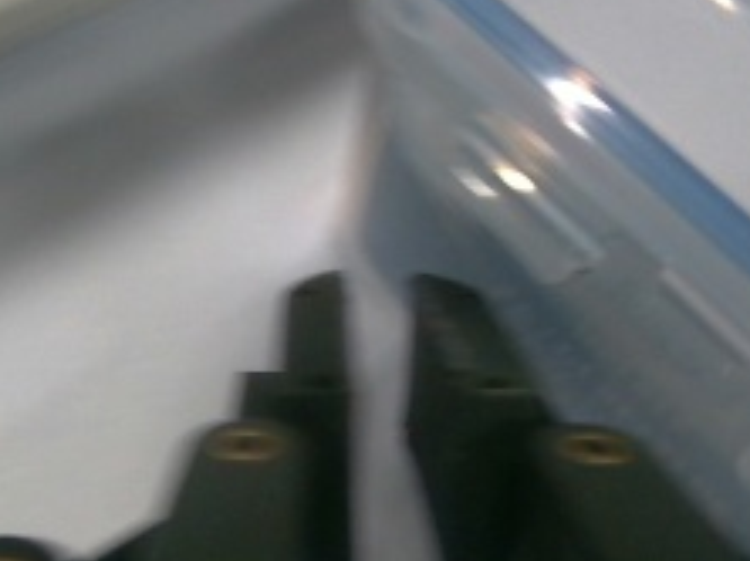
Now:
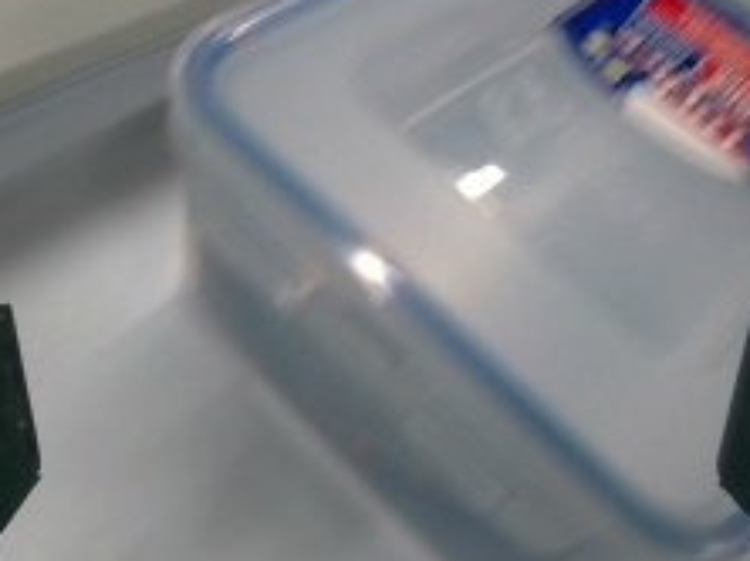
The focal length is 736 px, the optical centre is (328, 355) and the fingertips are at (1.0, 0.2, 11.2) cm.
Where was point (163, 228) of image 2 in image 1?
[317, 147]
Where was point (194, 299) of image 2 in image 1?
[357, 225]
